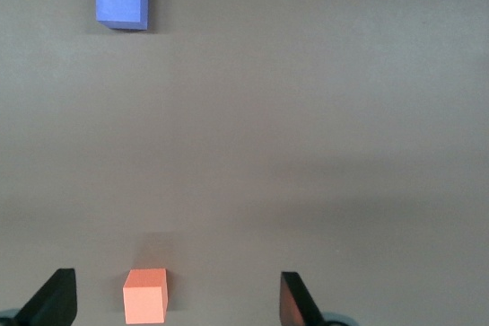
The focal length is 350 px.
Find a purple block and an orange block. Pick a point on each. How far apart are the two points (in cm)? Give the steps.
Purple block: pixel (122, 2), depth: about 45.9 cm
Orange block: pixel (146, 295), depth: about 53.8 cm
Gap across the image: about 42.3 cm
Depth gap = 53.8 - 45.9 = 7.9 cm
Distance = sqrt(gap across the image^2 + depth gap^2) = sqrt(42.3^2 + 7.9^2) = 43.0 cm
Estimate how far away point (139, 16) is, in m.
0.463
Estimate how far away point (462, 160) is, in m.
0.560
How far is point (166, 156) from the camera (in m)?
0.556
